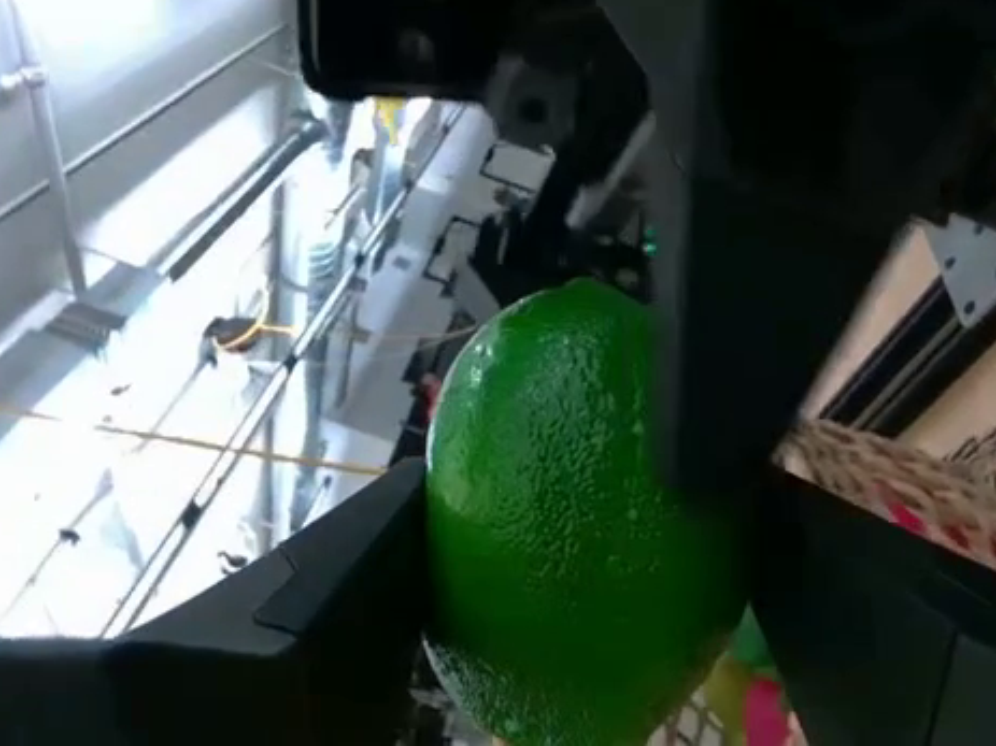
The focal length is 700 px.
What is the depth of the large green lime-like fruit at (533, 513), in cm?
8.7
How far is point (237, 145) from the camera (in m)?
4.350
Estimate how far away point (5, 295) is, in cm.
310.1
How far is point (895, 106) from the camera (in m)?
0.085
